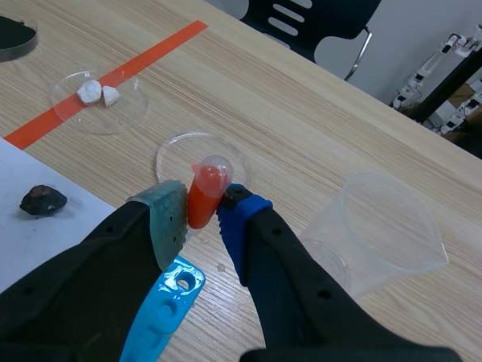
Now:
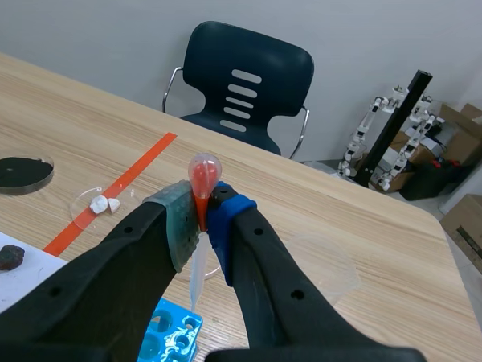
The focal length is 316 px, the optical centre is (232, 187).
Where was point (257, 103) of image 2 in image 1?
[310, 16]
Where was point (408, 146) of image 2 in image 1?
[472, 100]
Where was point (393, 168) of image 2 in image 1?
[445, 124]
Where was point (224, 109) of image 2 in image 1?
[269, 19]
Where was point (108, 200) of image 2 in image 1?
[103, 88]
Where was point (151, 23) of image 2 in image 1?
out of view
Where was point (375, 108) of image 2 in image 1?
[447, 48]
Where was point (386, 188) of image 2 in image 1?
hidden
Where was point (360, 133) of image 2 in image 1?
[418, 77]
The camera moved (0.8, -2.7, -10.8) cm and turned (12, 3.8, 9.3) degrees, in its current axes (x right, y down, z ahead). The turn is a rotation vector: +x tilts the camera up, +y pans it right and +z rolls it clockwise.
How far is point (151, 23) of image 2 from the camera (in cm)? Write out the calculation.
In image 1: out of view, so can't triangulate
Depth ≈ 128.1 cm
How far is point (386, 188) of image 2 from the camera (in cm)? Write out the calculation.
In image 1: hidden, so can't triangulate
Depth ≈ 178.6 cm
